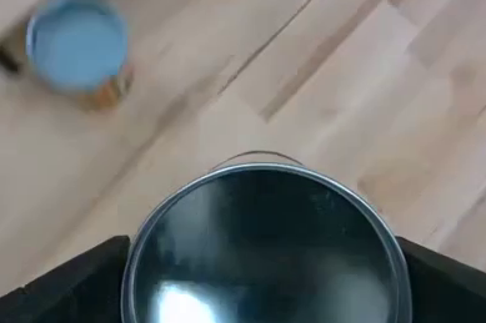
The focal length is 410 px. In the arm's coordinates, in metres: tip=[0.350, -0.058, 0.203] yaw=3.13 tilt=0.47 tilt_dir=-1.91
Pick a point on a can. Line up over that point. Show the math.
Can: at (264, 282)
Spot straight below the gripper: (258, 254)
Gap right in the image ≈ -0.002 m
Gap up in the image ≈ -0.005 m
Image right, in the arm's axes = (cos(yaw), sin(yaw)) = (cos(3.13), sin(3.13)) = (-1.000, 0.012)
Image up, in the arm's axes = (-sin(yaw), cos(yaw)) = (-0.012, -1.000)
Move = gap right · image right + gap up · image up = -0.002 · (-1.000, 0.012) + (-0.005) · (-0.012, -1.000) = (0.002, 0.005) m
New position = tip + move = (0.350, -0.058) + (0.002, 0.005) = (0.352, -0.053) m
Length of the move = √(0.002² + 0.005²) = 0.005 m
Lined up before the move (within 0.02 m)? 0.005 < 0.02, so yes
